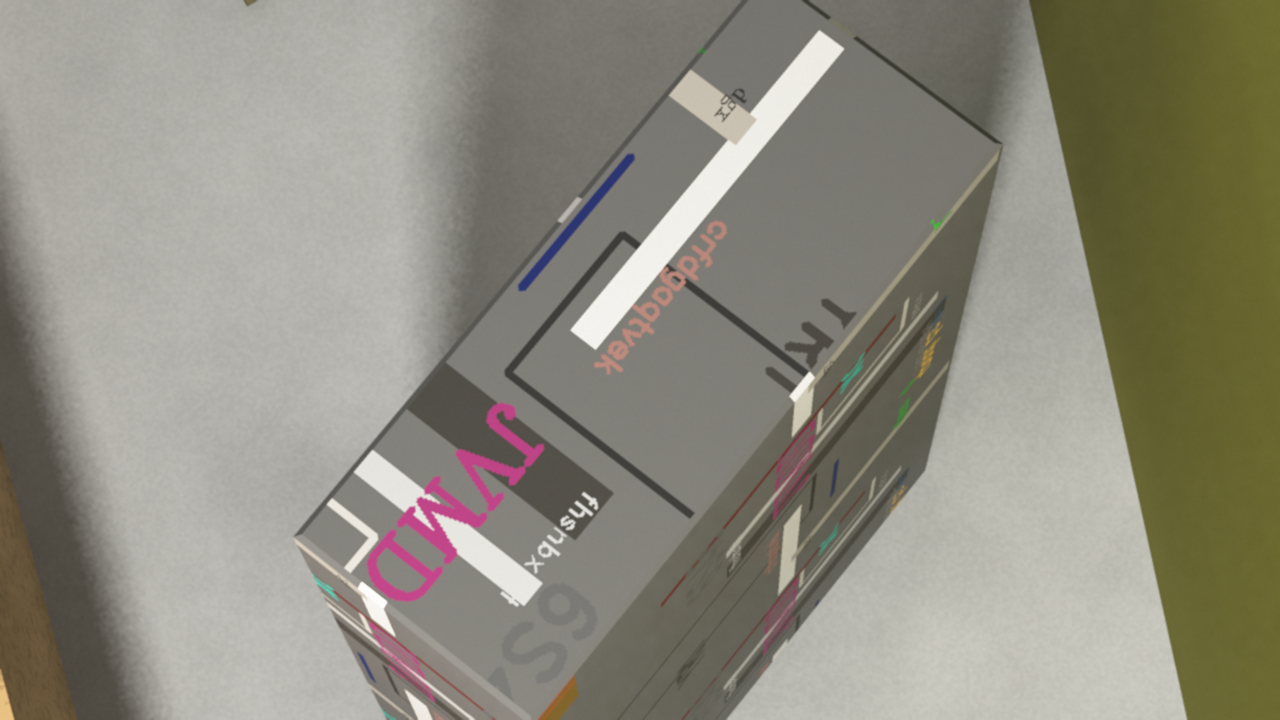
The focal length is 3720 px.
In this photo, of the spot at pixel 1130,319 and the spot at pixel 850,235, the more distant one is the spot at pixel 1130,319.
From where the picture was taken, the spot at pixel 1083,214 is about 612 millimetres away.
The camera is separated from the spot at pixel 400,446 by 435 millimetres.
